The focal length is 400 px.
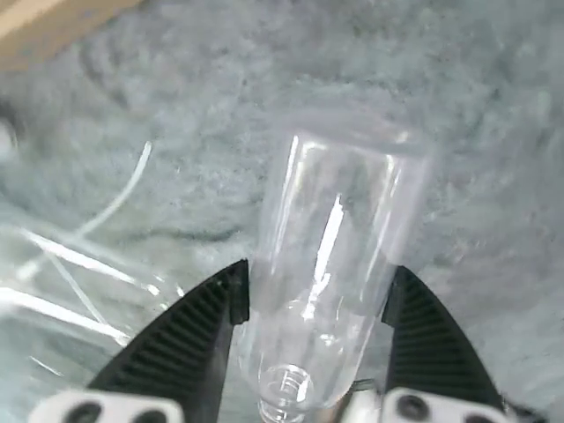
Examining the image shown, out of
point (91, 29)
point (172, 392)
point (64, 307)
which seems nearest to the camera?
point (172, 392)

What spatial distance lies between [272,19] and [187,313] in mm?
119

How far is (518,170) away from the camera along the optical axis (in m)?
0.183

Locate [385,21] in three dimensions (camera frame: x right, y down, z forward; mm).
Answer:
(38, -76, 159)

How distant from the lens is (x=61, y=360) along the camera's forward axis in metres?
0.239

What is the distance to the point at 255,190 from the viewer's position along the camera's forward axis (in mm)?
190

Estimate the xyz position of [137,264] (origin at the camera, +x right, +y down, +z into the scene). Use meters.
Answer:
(-0.080, 0.027, 0.209)

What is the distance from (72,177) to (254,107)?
3.69 inches

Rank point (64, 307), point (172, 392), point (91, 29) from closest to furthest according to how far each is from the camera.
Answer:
point (172, 392), point (91, 29), point (64, 307)

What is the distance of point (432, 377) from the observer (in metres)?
0.085

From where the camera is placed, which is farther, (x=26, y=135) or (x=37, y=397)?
(x=37, y=397)

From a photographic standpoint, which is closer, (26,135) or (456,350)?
(456,350)

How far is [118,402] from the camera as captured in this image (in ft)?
0.245

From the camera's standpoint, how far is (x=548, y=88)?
168mm

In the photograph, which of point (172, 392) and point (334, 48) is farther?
point (334, 48)

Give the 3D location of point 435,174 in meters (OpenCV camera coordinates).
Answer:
(0.068, -0.018, 0.185)

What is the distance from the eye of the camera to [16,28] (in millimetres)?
122

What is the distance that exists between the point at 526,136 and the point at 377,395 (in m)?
0.167

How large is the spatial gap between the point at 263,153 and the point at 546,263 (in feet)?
0.506

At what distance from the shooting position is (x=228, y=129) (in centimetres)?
17.8

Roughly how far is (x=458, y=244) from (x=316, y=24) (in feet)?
0.408

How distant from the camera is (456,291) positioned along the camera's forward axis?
0.694 ft

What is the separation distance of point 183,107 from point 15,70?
72 mm
